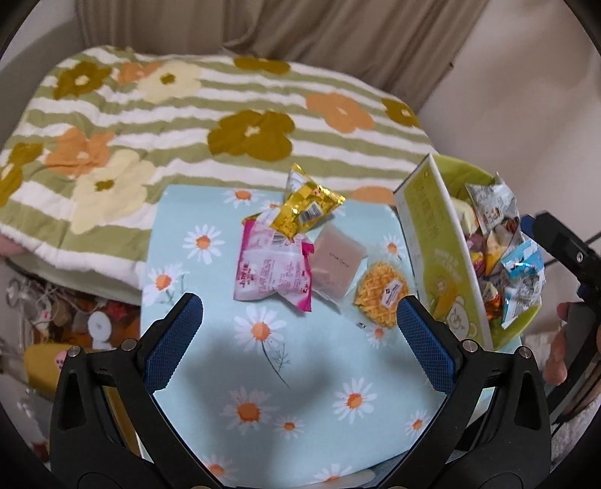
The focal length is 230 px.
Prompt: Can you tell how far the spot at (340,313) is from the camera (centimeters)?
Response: ~32.2 centimetres

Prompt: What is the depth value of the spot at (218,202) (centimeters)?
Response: ~35.2 centimetres

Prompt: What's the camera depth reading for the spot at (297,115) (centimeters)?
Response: ~83.9 centimetres

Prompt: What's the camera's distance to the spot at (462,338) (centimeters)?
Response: ~25.0 centimetres

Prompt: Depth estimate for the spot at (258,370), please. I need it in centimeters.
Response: ~25.4 centimetres

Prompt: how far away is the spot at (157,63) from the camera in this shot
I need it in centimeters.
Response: ~79.9 centimetres

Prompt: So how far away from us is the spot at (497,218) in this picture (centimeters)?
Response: ~36.3 centimetres

